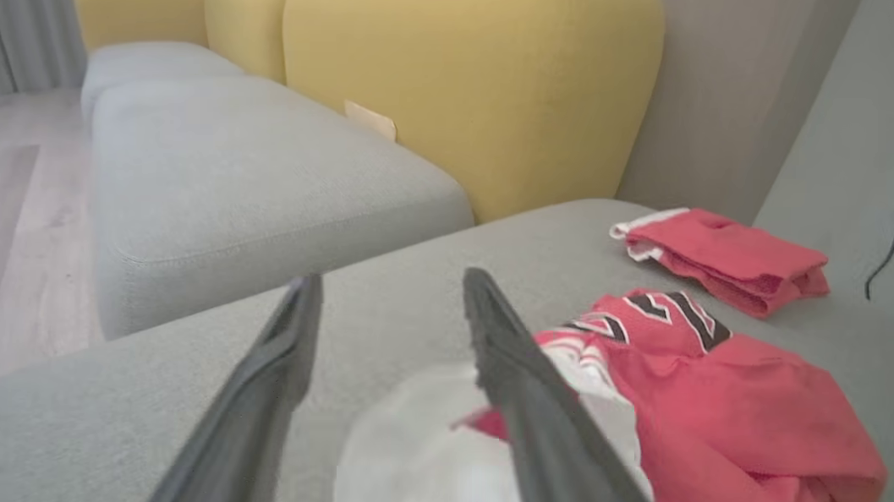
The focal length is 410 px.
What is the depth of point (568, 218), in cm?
53.6
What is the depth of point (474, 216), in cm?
77.8
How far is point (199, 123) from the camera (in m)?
0.83
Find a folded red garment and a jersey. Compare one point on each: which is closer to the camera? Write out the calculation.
Folded red garment: pixel (730, 259), depth ≈ 36.8 cm
Jersey: pixel (730, 406), depth ≈ 19.0 cm
Depths: 19.0 < 36.8
Answer: jersey
